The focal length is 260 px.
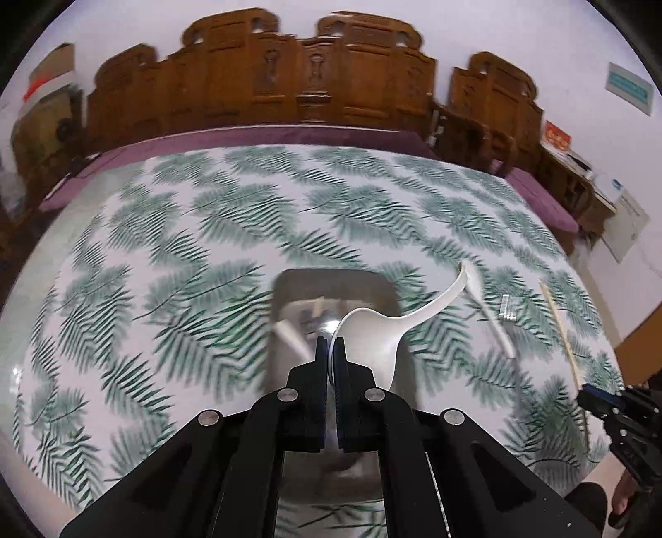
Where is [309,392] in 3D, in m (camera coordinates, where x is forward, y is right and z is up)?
(0.086, -0.008, -0.040)

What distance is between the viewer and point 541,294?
0.338 meters

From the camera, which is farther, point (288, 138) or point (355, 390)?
point (288, 138)

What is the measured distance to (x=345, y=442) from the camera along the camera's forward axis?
6.5 cm

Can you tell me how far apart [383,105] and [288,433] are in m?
1.343

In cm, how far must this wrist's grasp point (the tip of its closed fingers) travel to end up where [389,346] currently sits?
4.9

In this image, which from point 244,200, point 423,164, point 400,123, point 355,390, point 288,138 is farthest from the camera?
point 400,123

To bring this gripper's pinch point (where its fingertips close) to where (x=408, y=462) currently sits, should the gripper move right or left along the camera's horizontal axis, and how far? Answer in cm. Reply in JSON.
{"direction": "right", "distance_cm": 2.0}

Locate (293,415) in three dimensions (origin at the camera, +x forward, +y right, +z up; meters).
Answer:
(0.074, -0.012, -0.043)

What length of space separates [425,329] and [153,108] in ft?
5.243

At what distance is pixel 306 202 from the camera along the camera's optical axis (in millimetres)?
418

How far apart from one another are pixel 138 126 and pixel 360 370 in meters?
1.661

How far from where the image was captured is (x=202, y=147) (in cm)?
84.7

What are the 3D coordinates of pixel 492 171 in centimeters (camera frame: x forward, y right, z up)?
(74.4, 60.1, 40.8)

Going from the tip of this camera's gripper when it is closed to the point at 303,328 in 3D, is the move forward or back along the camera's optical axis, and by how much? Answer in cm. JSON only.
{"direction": "forward", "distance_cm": 13.5}

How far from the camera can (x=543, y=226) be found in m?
0.497

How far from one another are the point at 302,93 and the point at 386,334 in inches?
49.10

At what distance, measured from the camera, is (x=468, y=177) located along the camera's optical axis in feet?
1.924

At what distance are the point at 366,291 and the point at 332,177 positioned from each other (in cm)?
30.6

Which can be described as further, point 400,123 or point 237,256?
point 400,123

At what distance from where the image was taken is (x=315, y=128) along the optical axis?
100.2cm

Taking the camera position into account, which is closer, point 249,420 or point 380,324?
point 249,420

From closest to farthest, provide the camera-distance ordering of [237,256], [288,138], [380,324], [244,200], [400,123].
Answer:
[380,324] < [237,256] < [244,200] < [288,138] < [400,123]

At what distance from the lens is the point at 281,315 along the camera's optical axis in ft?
0.897

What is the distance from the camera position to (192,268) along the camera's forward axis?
1.009 ft

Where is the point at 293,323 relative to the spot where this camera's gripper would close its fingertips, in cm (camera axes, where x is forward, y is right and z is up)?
(13.8, -4.0, -1.0)

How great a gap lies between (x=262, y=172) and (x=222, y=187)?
0.300ft
